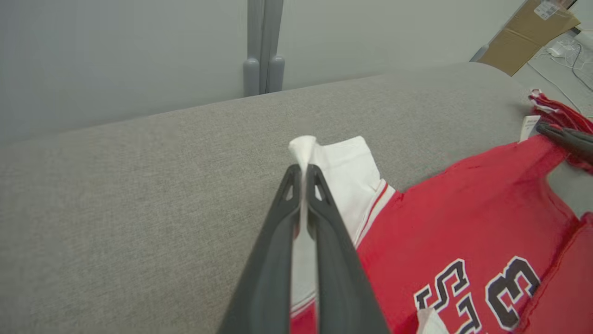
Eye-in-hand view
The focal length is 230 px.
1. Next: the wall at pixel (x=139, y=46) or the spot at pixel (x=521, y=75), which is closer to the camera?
The wall at pixel (x=139, y=46)
